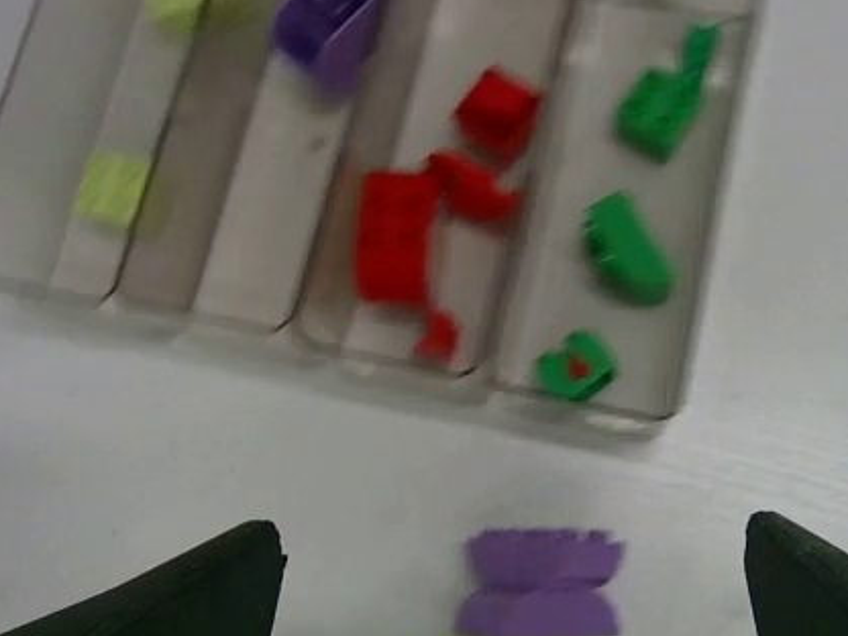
**Scanning the photo bottom row first and moving up, which gets encountered earlier, the small red lego seen at (398, 200) or the purple brick seen at (325, 27)?**
the small red lego

**To drag a selection box from the center of the small red lego seen at (398, 200) to the center of the purple brick seen at (325, 27) in top-origin pixel coordinates, would the y displacement be negative or positive?**
negative

